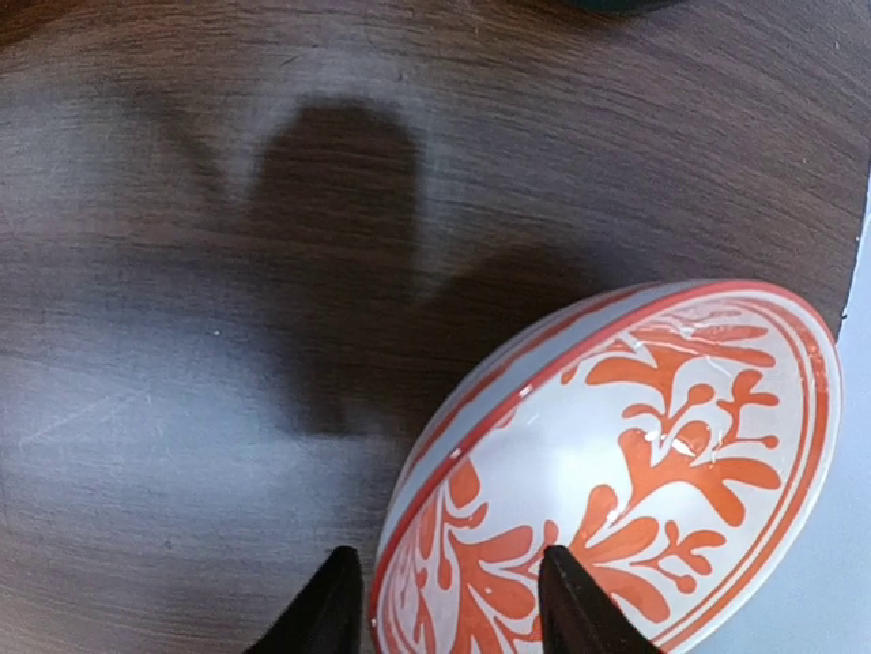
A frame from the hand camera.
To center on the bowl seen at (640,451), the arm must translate right.
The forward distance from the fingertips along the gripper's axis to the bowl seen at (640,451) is 1.2 inches.
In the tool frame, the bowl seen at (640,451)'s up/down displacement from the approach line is 0.3 inches up.
